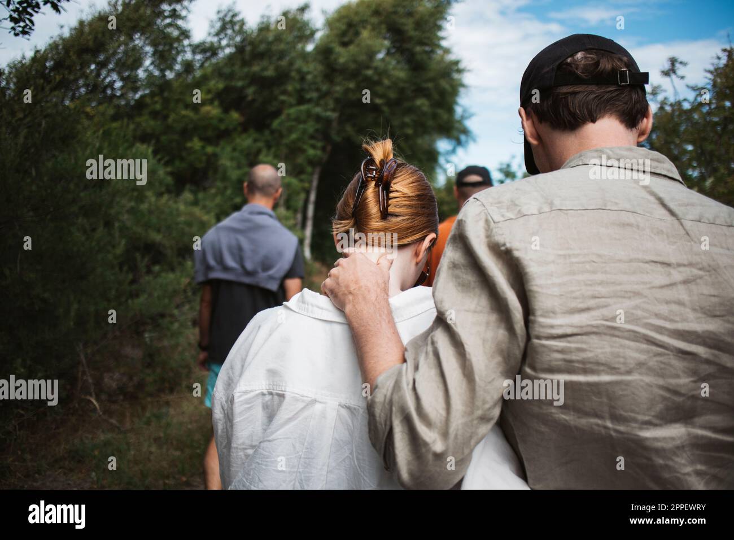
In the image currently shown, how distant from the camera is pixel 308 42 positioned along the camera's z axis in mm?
18844

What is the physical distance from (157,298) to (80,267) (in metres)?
1.51

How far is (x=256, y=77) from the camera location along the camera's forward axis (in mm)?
16453

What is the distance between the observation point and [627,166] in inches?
57.2

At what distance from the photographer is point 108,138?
7.25m

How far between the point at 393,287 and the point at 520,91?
2.28ft

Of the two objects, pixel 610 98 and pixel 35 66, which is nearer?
pixel 610 98

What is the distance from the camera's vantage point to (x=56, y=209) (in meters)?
4.62

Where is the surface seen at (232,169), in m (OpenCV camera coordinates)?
(-3.02, -2.26, 13.17)

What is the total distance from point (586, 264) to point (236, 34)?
16.7 meters

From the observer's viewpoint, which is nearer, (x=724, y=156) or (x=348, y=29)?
(x=724, y=156)

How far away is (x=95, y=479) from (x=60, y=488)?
25cm

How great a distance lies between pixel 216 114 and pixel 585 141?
13.4 meters

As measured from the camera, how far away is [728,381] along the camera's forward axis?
4.10 feet

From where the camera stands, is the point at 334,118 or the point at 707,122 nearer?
the point at 707,122

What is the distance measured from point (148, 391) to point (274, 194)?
2934 mm

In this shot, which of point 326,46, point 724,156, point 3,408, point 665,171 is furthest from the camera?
point 326,46

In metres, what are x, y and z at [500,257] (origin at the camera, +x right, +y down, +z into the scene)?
(0.30, -0.03, 1.33)

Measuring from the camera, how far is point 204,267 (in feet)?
14.5

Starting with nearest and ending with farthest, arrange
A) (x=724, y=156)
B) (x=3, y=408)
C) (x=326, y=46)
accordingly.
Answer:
(x=724, y=156) < (x=3, y=408) < (x=326, y=46)

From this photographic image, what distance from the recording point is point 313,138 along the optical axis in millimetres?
19781

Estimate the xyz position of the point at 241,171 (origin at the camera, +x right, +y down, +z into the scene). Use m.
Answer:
(-2.84, -2.23, 13.30)

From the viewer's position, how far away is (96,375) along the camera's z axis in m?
5.75
